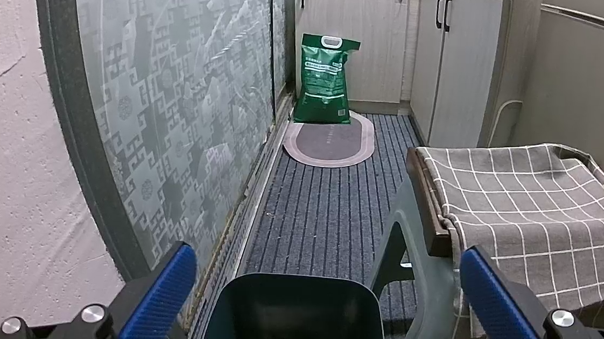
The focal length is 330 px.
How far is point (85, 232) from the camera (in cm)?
22.2
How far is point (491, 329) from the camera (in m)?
0.08
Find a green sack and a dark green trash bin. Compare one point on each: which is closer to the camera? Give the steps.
Green sack: pixel (323, 103), depth ≈ 153.3 cm
Dark green trash bin: pixel (269, 322), depth ≈ 48.5 cm
Depths: 48.5 < 153.3
Closer: dark green trash bin
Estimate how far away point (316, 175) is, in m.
1.20
